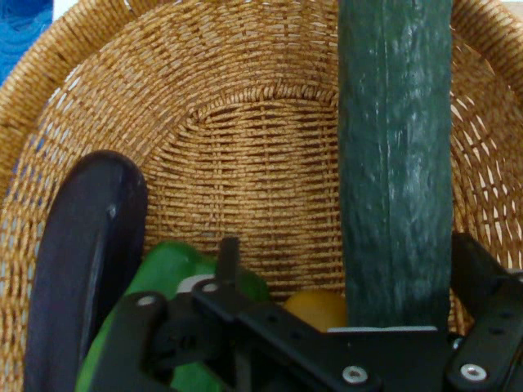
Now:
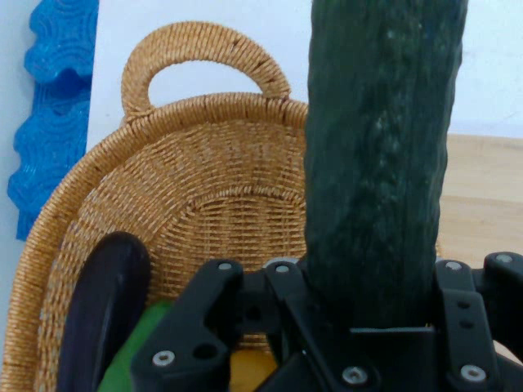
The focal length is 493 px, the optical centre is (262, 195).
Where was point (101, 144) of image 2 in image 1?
[64, 18]
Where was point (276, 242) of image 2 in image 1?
[313, 158]
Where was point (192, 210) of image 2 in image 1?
[195, 122]
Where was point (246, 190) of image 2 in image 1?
[267, 92]
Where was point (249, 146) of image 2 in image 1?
[270, 28]
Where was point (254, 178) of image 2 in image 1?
[278, 74]
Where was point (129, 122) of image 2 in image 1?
out of view
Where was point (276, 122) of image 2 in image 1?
out of view
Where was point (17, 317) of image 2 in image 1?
out of view
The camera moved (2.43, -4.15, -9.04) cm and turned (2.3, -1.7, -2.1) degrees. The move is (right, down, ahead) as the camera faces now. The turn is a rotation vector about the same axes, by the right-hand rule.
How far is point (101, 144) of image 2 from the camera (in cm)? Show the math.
Same point in image 1: (64, 18)
Lens distortion: small
Without the rotation = (64, 18) rotated by (-2.3, 1.7, 2.1) degrees = (89, 35)
Parallax in y = 35 − 144 = -109 px
Pixels from centre = 35 − 195 = -160 px
Depth = (focal length × move down − pixels from centre × move ahead) ÷ parallax = (493 × (-4.15) − (-160) × (-9.04)) ÷ (-109) = (-2045.95 − 1446.4) ÷ (-109) = -3492.35 ÷ (-109) = 32.0 cm
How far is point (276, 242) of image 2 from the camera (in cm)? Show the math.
Same point in image 1: (313, 158)
Lens distortion: small
Without the rotation = (313, 158) rotated by (-2.3, 1.7, 2.1) degrees = (329, 180)
Parallax in y = 180 − 242 = -62 px
Pixels from centre = 180 − 195 = -15 px
Depth = (focal length × move down − pixels from centre × move ahead) ÷ parallax = (493 × (-4.15) − (-15) × (-9.04)) ÷ (-62) = (-2045.95 − 135.6) ÷ (-62) = -2181.55 ÷ (-62) = 35.2 cm
